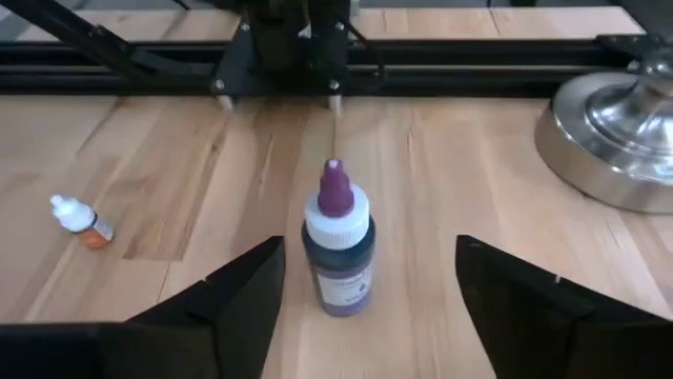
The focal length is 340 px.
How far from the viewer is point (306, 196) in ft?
0.90

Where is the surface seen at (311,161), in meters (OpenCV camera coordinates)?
(-0.026, -0.025, 0.296)

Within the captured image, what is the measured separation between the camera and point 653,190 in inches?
9.27

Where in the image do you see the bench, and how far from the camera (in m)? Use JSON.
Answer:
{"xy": [473, 158], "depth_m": 0.292}

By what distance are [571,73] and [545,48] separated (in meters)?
0.05

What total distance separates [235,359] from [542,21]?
1.671 feet

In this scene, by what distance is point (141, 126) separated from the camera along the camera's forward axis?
33.3 centimetres

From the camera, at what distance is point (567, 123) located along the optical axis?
26.4 centimetres

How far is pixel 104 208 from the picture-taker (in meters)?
0.27

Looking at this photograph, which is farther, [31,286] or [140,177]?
[140,177]

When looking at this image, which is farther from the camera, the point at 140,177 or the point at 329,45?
the point at 329,45

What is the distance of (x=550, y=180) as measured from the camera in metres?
0.27

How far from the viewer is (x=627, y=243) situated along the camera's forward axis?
0.23 meters

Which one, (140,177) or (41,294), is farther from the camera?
(140,177)

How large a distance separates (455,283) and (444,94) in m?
0.20

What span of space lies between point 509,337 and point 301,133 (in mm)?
267

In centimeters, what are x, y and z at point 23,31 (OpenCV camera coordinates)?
(-41.4, -20.8, 44.1)

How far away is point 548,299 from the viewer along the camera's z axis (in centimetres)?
6.5
